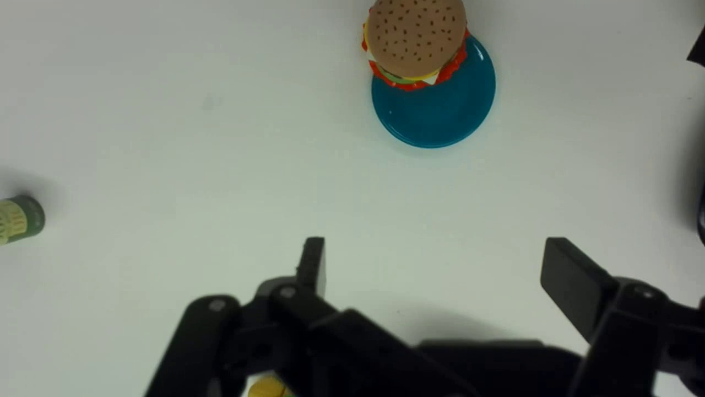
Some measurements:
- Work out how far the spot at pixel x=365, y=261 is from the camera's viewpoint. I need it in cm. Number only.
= 37
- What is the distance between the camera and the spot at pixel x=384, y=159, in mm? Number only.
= 356
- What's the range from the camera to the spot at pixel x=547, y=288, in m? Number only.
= 0.16
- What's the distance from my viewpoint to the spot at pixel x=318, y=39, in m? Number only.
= 0.35
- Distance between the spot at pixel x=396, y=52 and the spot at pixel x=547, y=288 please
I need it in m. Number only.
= 0.18
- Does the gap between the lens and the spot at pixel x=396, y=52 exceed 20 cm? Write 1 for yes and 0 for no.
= 1
